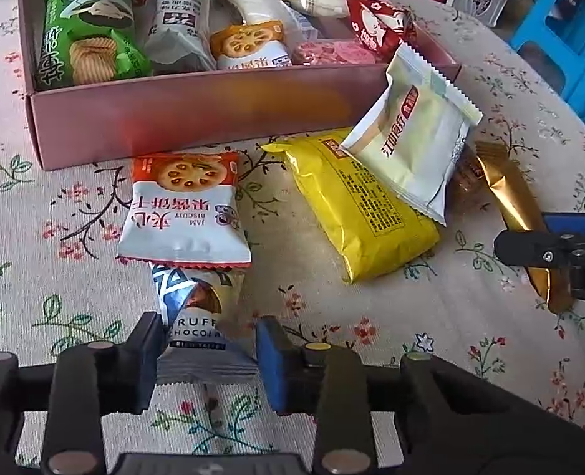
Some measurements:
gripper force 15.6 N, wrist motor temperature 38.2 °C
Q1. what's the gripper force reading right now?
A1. the gripper force is reading 15.6 N.

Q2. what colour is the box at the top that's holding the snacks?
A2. the box is pink.

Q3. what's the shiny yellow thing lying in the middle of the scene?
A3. it's a yellow snack packet.

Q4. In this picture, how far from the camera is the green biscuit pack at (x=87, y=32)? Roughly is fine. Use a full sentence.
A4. From the lens, the green biscuit pack at (x=87, y=32) is about 7 inches away.

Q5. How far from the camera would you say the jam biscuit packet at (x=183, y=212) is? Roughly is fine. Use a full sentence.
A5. The jam biscuit packet at (x=183, y=212) lies at roughly 7 inches from the camera.

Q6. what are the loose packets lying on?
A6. a pale floral tablecloth

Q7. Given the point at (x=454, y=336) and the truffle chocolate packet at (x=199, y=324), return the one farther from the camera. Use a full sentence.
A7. Between the point at (x=454, y=336) and the truffle chocolate packet at (x=199, y=324), the one lying at greater depth is the point at (x=454, y=336).

